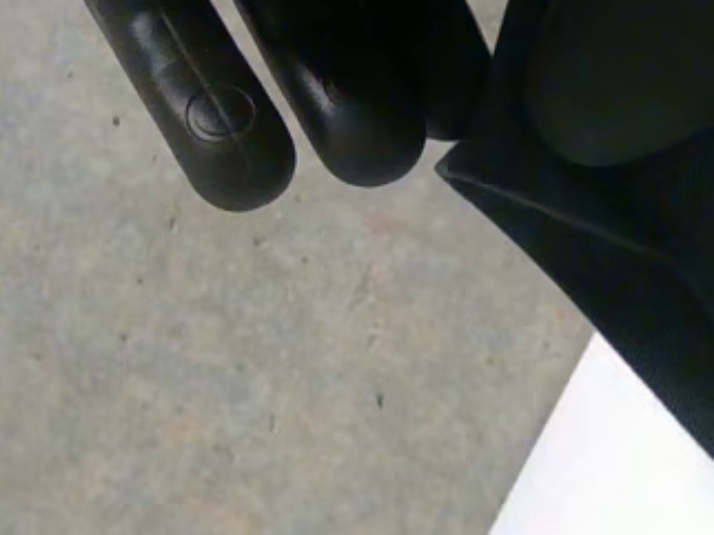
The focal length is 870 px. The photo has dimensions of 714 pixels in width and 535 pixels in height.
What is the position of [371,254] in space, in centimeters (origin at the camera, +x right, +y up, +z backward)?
(1.0, 0.9, -53.7)

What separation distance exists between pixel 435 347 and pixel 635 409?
134 millimetres

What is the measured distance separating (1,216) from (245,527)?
0.761 ft

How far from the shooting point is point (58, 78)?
0.52 m

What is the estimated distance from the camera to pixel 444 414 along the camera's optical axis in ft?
1.79

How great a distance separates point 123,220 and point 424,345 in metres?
0.19

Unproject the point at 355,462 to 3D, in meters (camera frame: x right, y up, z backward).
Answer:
(0.001, -0.118, -0.548)

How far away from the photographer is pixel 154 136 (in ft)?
1.73

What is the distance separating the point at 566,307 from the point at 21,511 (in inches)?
13.55

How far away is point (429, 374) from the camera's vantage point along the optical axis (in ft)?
1.79

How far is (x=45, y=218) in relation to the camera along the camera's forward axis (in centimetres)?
52.9

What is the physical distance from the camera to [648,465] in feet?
1.40

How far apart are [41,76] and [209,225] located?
0.423 feet

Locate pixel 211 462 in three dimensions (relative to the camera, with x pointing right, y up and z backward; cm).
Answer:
(-8.4, -11.5, -54.5)

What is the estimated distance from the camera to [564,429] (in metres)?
0.52

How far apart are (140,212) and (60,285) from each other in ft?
0.20

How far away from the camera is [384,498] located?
550mm

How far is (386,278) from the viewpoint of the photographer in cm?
53.9
